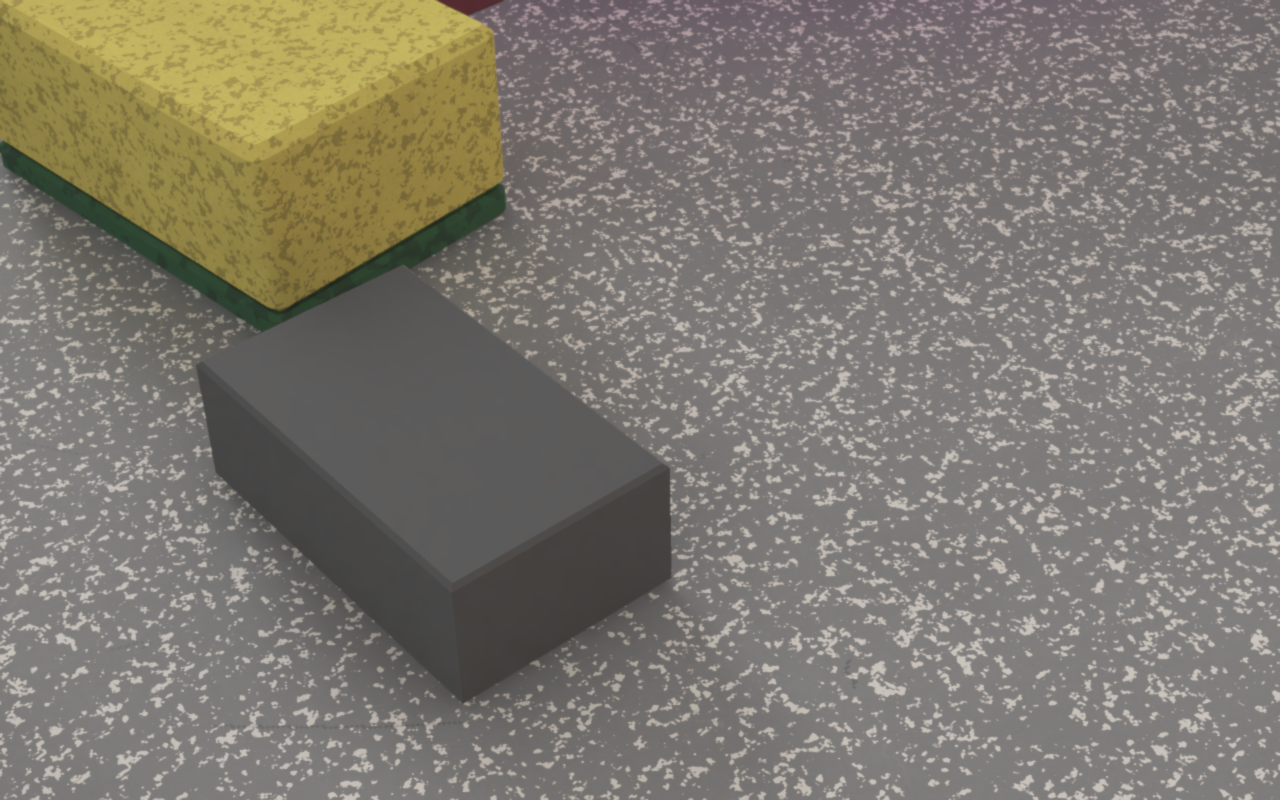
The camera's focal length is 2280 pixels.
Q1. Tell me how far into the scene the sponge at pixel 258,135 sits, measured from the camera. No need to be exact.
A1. approx. 38 cm

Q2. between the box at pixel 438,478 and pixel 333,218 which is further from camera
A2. pixel 333,218

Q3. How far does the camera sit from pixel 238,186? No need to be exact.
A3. approx. 38 cm

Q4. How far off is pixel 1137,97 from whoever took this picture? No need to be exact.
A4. approx. 45 cm

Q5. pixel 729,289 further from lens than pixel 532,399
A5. yes

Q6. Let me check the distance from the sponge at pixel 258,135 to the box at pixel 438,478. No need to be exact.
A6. approx. 8 cm

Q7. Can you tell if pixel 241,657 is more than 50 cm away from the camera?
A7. no

